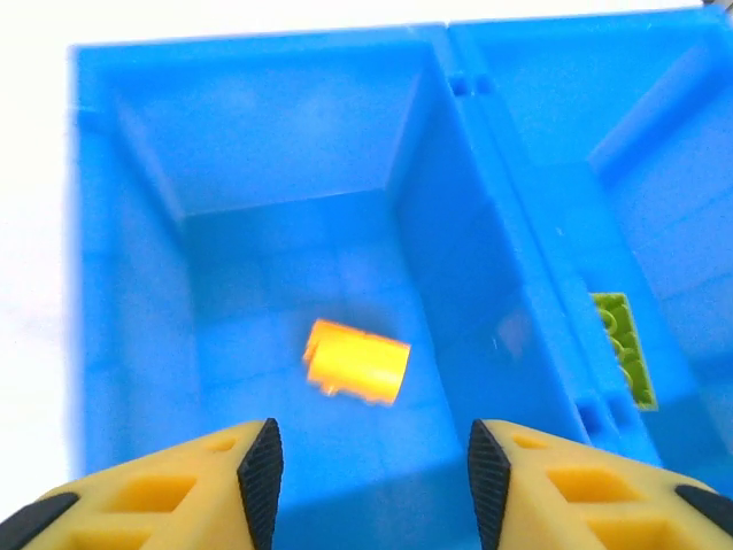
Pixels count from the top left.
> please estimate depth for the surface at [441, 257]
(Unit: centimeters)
I'd estimate 22.2 centimeters.
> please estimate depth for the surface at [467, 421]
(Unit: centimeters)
I'd estimate 22.3 centimeters.
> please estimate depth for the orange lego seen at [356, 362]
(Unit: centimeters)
I'd estimate 21.5 centimeters.
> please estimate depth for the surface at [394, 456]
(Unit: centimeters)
I'd estimate 22.9 centimeters.
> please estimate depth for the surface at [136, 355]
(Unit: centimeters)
I'd estimate 14.7 centimeters.
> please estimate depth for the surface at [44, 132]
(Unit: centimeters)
I'd estimate 27.4 centimeters.
